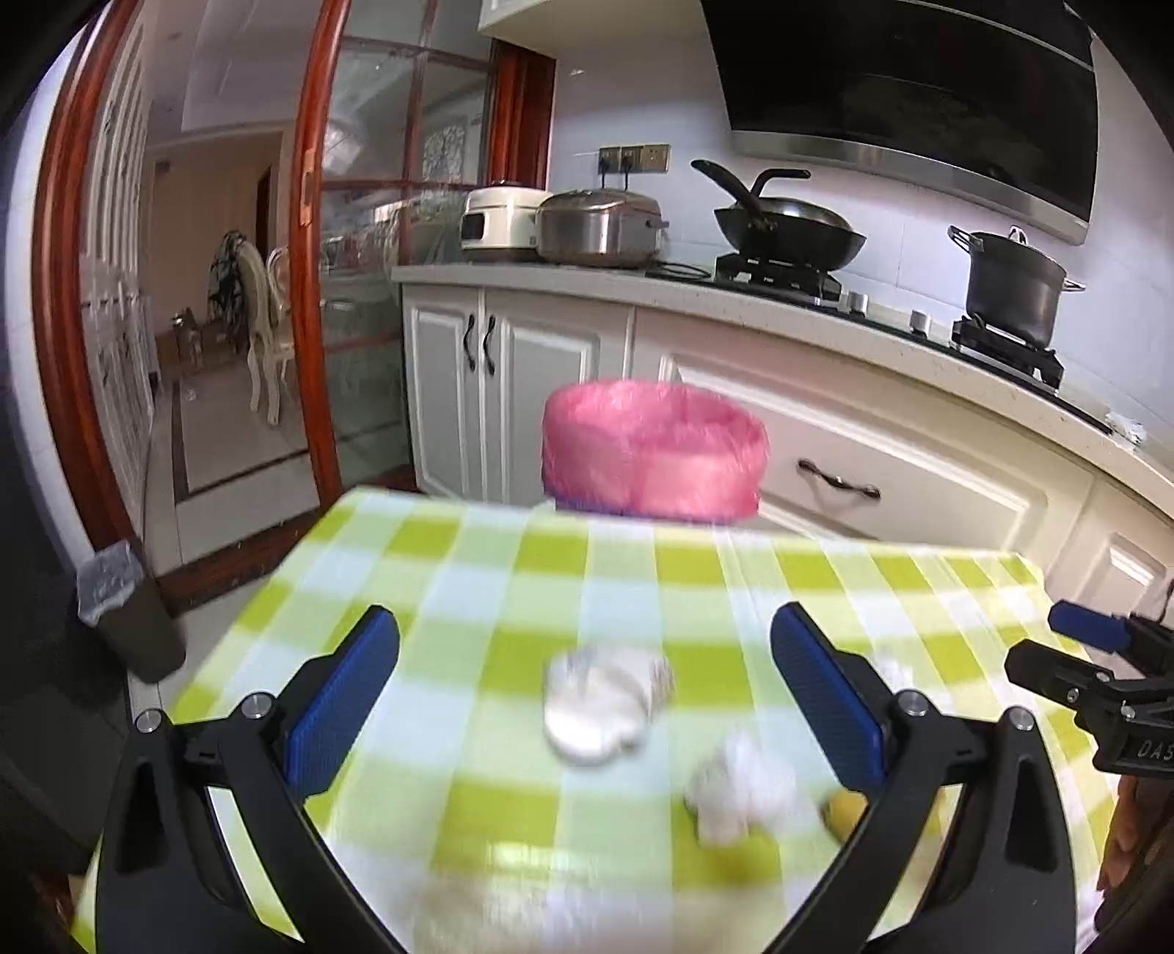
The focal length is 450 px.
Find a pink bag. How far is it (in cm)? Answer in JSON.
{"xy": [642, 448], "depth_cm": 38.6}
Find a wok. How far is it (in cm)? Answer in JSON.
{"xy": [800, 233], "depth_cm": 61.0}
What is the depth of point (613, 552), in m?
0.370
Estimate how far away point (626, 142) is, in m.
1.087
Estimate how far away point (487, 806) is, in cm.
17.9
